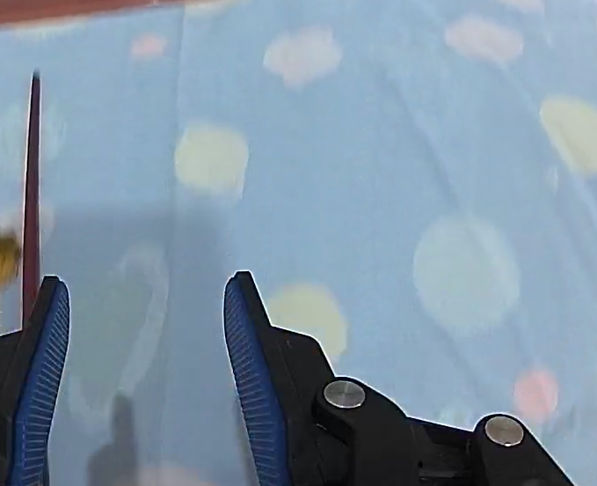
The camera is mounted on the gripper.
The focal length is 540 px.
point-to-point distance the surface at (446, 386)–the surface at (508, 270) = 2 in
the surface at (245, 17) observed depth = 12 in
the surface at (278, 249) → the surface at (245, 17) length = 6 in
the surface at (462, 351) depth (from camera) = 8 in
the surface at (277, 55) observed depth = 11 in
